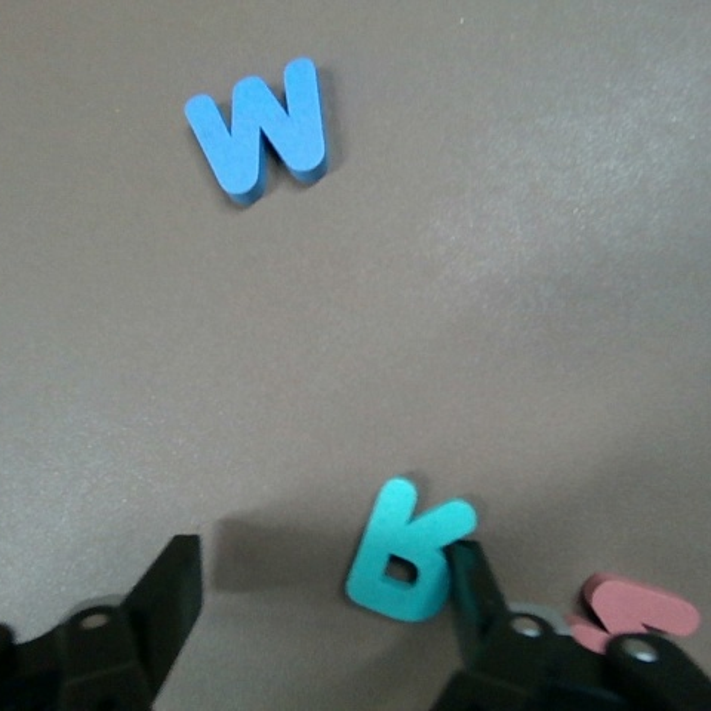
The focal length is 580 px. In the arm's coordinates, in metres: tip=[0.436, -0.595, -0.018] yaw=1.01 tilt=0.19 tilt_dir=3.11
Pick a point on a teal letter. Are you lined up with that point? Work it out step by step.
Teal letter: pixel (405, 551)
Where the gripper would land: (325, 579)
Offset right in the image ≈ 0.023 m
Offset up in the image ≈ 0.012 m
Image right, in the arm's axes = (cos(yaw), sin(yaw)) = (cos(1.01), sin(1.01)) = (0.532, 0.847)
Image up, in the arm's axes = (-sin(yaw), cos(yaw)) = (-0.847, 0.532)
Move = offset right * image right + offset up * image up = 0.023 * (0.532, 0.847) + 0.012 * (-0.847, 0.532) = (0.002, 0.026) m
New position = tip + move = (0.436, -0.595) + (0.002, 0.026) = (0.438, -0.569) m
Distance to move = sqrt(0.002^2 + 0.026^2) = 0.026 m
Lined up (within 0.02 m)? 0.026 >= 0.02, so no
